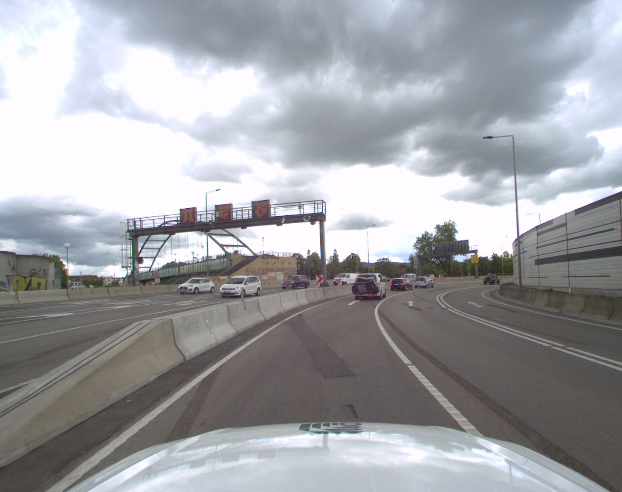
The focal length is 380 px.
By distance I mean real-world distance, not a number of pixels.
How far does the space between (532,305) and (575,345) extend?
558 inches

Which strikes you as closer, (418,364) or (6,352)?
(418,364)

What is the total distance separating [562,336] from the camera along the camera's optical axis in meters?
9.67

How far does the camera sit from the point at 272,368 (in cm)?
654

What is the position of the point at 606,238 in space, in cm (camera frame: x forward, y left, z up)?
(1655, -1313, 33)

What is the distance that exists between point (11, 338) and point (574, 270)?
23921 millimetres

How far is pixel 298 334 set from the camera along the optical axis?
34.7 feet

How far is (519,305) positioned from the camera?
21154 mm

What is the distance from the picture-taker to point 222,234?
256 feet

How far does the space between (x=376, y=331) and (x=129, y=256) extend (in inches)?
1219

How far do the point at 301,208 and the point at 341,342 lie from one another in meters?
22.4

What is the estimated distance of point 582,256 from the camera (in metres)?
18.8

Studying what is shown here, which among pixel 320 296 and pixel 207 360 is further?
pixel 320 296

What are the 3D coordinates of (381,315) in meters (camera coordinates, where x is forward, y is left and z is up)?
(15.58, -2.94, -2.85)

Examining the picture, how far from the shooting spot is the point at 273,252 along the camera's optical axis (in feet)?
195

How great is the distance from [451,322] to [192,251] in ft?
144

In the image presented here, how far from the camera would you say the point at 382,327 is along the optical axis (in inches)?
466

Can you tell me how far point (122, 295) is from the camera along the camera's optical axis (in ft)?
106

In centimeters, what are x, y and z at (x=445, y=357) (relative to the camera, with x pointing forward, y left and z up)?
(720, -263, -215)

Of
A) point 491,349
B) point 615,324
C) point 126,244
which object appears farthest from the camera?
point 126,244

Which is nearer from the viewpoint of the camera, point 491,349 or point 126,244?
point 491,349

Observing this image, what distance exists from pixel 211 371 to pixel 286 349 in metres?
2.17

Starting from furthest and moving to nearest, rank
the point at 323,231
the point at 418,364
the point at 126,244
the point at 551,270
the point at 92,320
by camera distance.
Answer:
1. the point at 126,244
2. the point at 323,231
3. the point at 551,270
4. the point at 92,320
5. the point at 418,364
